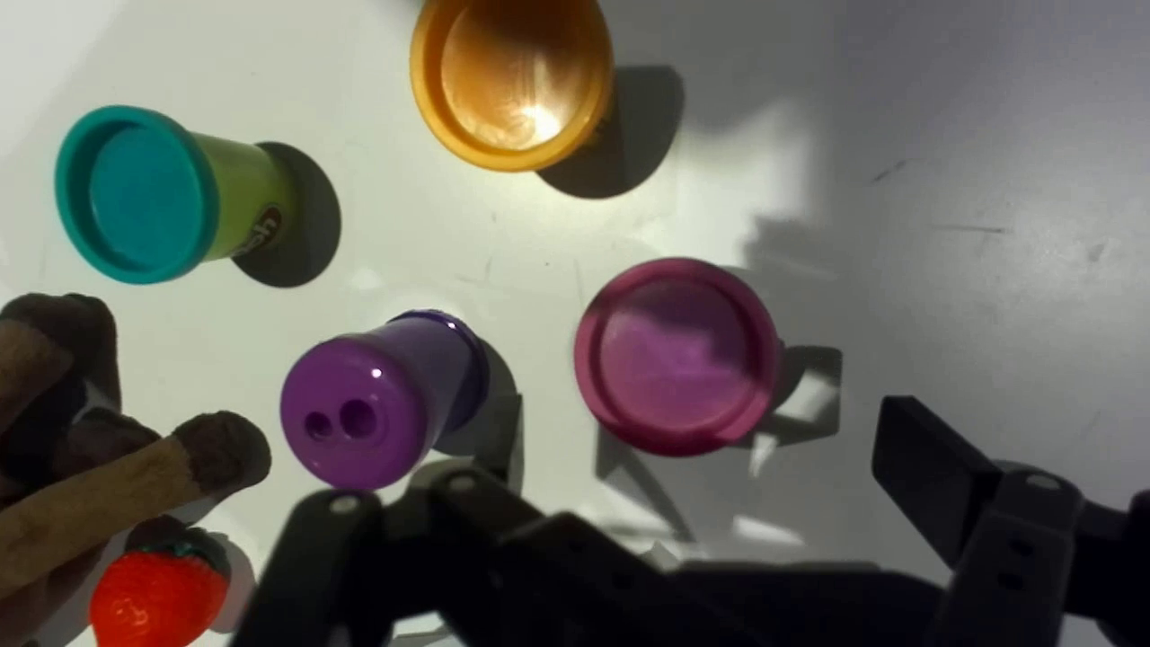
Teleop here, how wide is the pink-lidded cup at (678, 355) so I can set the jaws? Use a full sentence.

A gripper closing on the pink-lidded cup at (678, 355) needs an opening of about 5.1 centimetres.

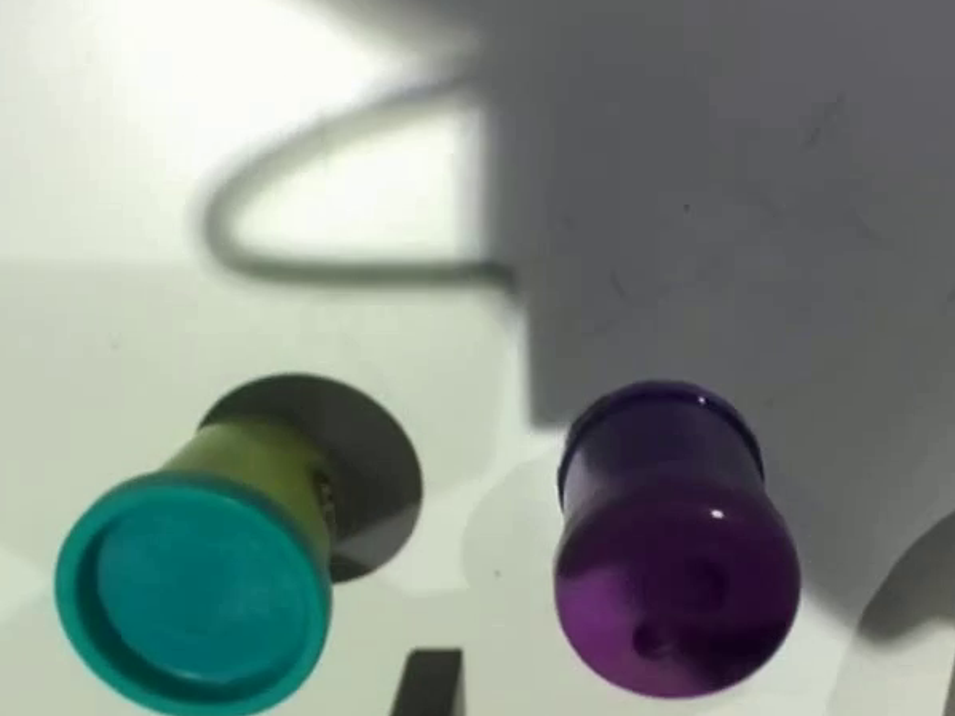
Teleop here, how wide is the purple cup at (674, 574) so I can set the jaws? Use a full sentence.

A gripper closing on the purple cup at (674, 574) needs an opening of about 4.2 centimetres.

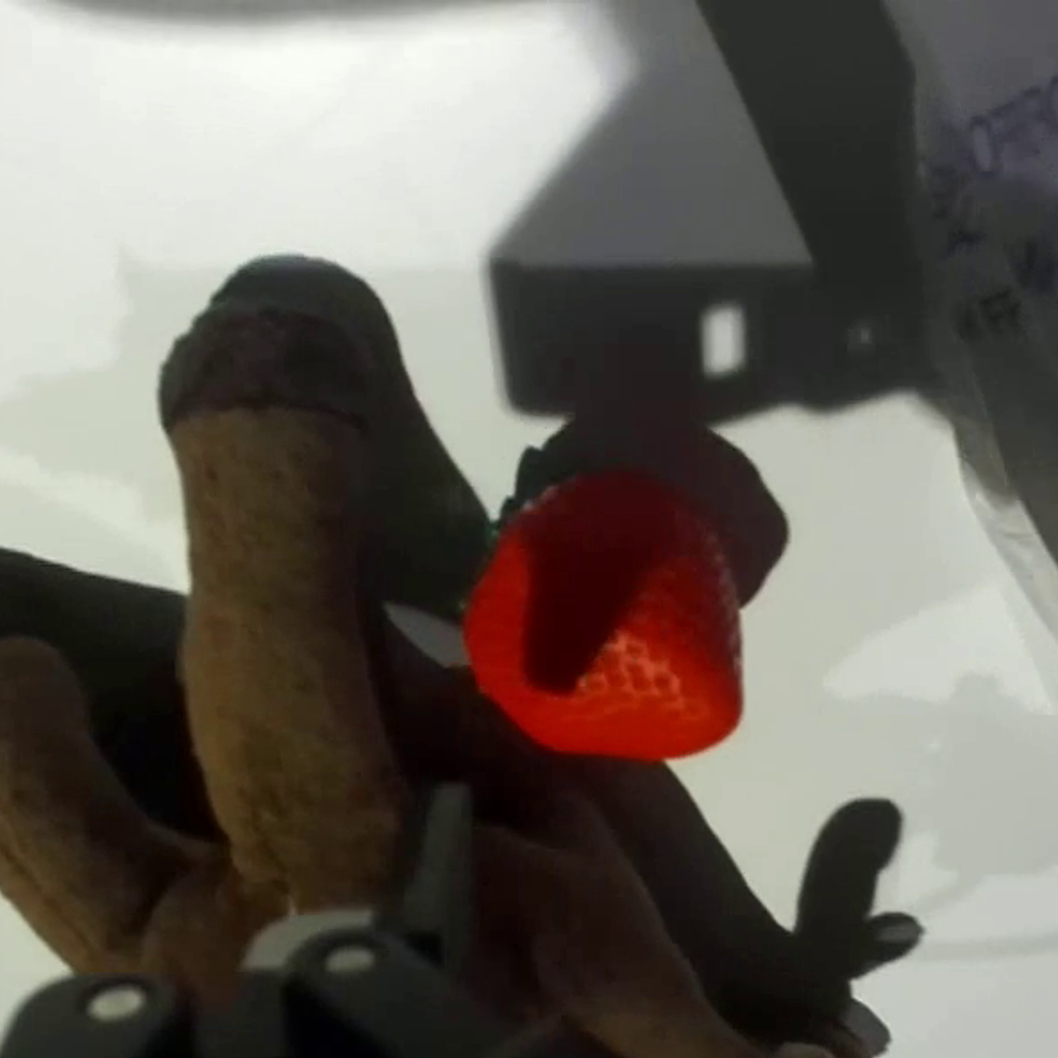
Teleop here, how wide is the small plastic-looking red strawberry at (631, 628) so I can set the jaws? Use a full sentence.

A gripper closing on the small plastic-looking red strawberry at (631, 628) needs an opening of about 4.2 centimetres.

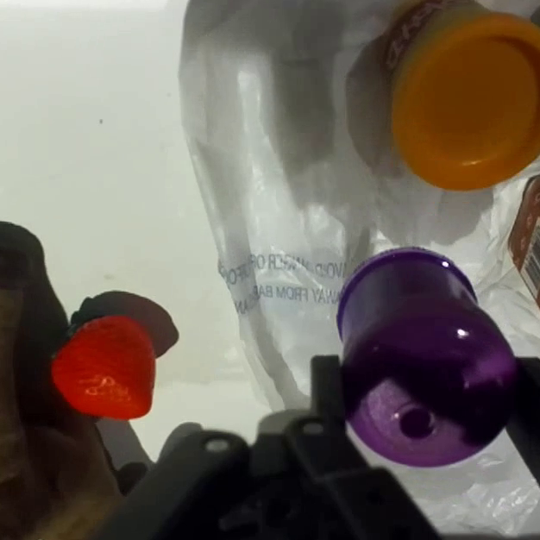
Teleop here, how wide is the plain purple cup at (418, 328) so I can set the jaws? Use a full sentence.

A gripper closing on the plain purple cup at (418, 328) needs an opening of about 4.2 centimetres.

